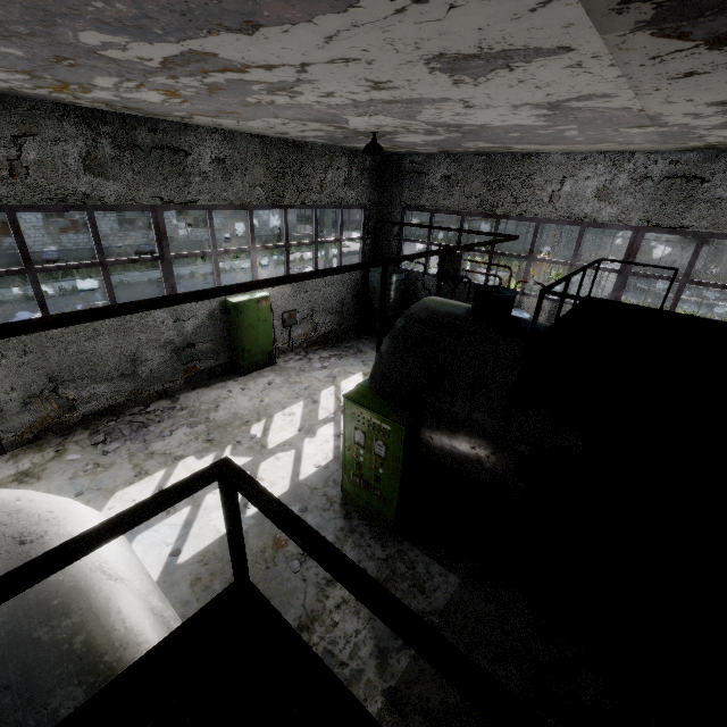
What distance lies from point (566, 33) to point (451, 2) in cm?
110

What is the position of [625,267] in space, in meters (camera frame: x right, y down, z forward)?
(7.61, -2.79, 10.56)

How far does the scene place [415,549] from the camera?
21.1ft

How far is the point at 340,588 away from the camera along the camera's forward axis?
18.8ft

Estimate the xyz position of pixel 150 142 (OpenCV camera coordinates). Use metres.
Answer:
(-4.89, -5.08, 8.35)

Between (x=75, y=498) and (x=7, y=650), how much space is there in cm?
652

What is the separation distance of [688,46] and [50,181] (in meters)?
10.00

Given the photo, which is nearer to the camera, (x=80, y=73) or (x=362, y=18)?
(x=362, y=18)

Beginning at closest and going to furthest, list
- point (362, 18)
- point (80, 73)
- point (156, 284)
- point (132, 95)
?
1. point (362, 18)
2. point (80, 73)
3. point (132, 95)
4. point (156, 284)

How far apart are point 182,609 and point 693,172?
14254mm

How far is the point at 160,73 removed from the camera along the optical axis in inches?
184

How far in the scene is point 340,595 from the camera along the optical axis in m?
5.64

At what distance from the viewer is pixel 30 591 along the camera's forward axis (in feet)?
7.38

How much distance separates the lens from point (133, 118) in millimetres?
7980

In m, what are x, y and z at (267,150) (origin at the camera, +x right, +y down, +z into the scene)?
(-2.79, -6.19, 10.56)

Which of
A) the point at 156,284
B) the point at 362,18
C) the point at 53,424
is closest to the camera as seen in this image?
the point at 362,18

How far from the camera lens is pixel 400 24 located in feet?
9.63

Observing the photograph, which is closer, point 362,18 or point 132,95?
point 362,18

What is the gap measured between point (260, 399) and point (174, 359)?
2683mm

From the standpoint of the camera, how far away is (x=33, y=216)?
2431cm

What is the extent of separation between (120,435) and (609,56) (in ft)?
35.3

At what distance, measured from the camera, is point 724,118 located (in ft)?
18.1

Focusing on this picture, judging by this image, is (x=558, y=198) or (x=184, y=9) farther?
(x=558, y=198)
